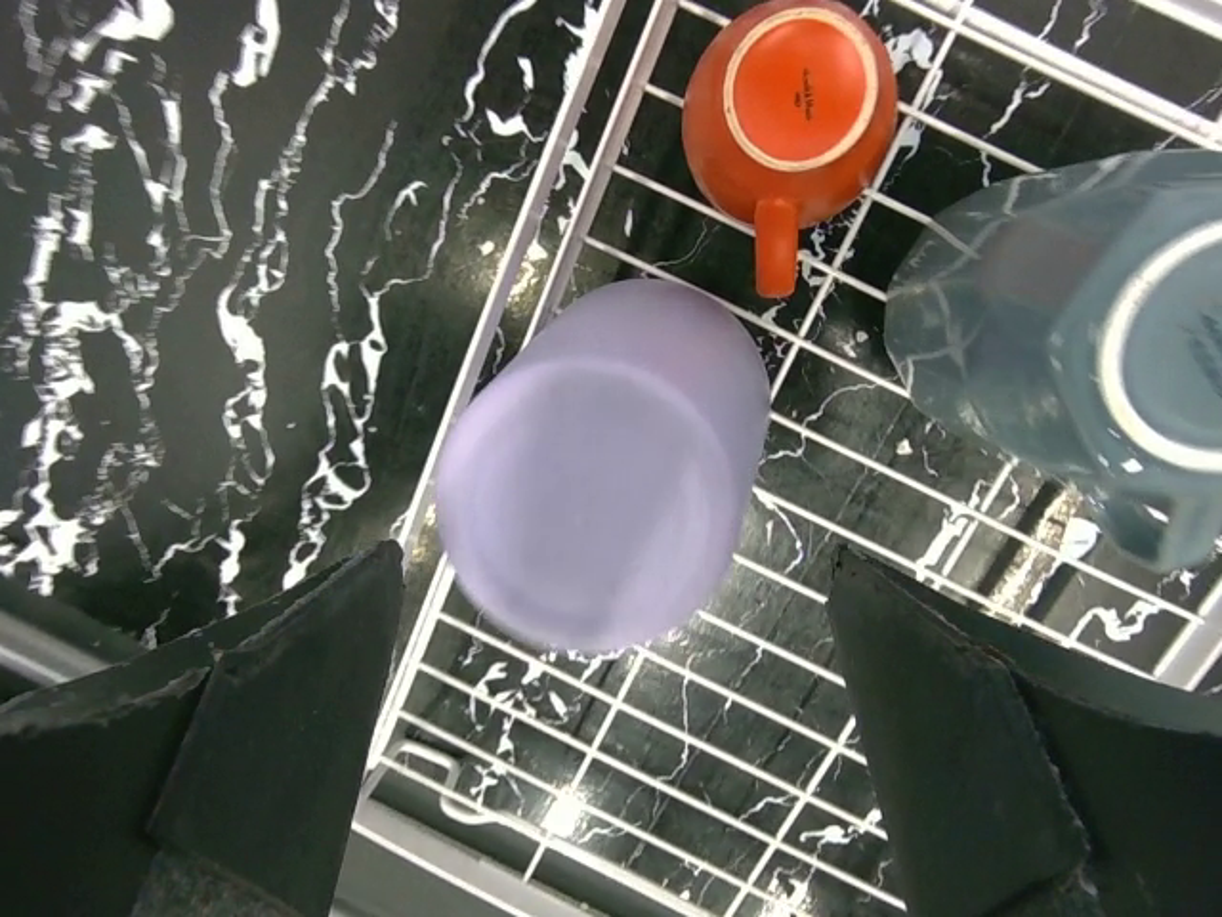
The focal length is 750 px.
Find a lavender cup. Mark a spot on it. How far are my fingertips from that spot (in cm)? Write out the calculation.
Where the fingertips would meet: pixel (609, 564), depth ≈ 14.9 cm
Lavender cup: pixel (600, 469), depth ≈ 14.0 cm
Forward = object depth − fingertip depth = 14.0 − 14.9 = -0.9 cm
Right of the fingertips ≈ -0.2 cm
Down from the fingertips ≈ -1.9 cm
Straight-line distance = √(forward² + right² + down²) = √((-0.9)² + (-0.2)² + (-1.9)²) = 2.1 cm
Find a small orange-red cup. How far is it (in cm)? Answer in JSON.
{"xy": [791, 106], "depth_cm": 18.8}
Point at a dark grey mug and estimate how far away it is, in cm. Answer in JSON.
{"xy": [1091, 323], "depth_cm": 13.9}
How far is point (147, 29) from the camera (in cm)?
30.5
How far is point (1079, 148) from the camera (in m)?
0.267
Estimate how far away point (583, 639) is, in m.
0.150
